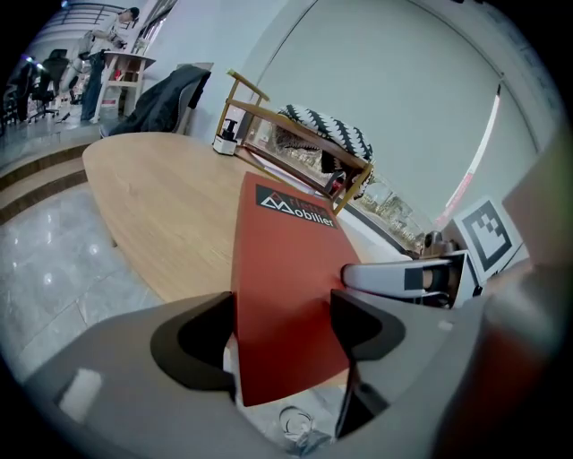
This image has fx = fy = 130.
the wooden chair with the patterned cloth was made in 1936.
Estimate the camera's range to the surface at (206,257). Reply in plain English.
About 13.6 cm from the camera.
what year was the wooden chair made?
in 1936
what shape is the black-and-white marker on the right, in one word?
square
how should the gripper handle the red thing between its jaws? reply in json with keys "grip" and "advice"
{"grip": "firm but gentle", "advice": "hold it by its opposite edges and avoid bending it or scuffing the printed logo"}
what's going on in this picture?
a gripper is holding a flat red item with a logo on it next to a light wooden table, with a chair, a pump bottle and a person in the background.
Which has the larger distance to the camera, the surface at (318,177) or the book seen at (286,269)? Reply in plain English.
The surface at (318,177) is the farther one.
